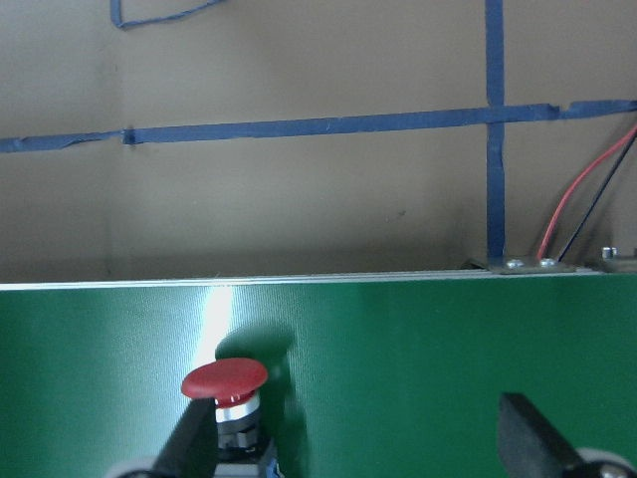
I'd like the distance from the camera to the surface at 506,160. [meters]
0.276

I'd like the distance from the camera to the surface at 390,302. [meters]
0.217

I'd like the distance from the camera to the surface at 513,274. [meters]
0.209

I'd like the distance from the camera to the surface at 609,229. [meters]
0.266

I'd like the distance from the camera to the surface at 17,321. [meters]
0.253

I'd like the distance from the camera to the surface at 410,310. [meters]
0.216

The surface at 280,327 is how far from the camera (meters)?
0.228

